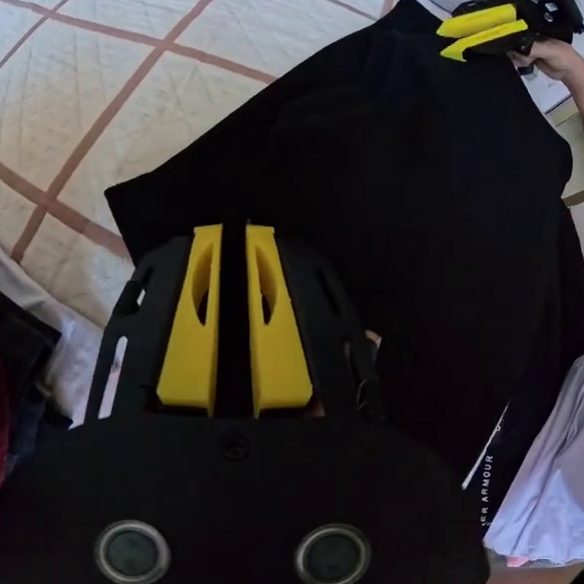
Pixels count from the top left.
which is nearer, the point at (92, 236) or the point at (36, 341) the point at (36, 341)
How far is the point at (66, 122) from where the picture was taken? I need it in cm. 15.3 cm
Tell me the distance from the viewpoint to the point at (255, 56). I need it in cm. 19.6 cm
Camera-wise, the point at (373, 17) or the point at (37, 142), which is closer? the point at (37, 142)
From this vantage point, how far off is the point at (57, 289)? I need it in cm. 15.4 cm
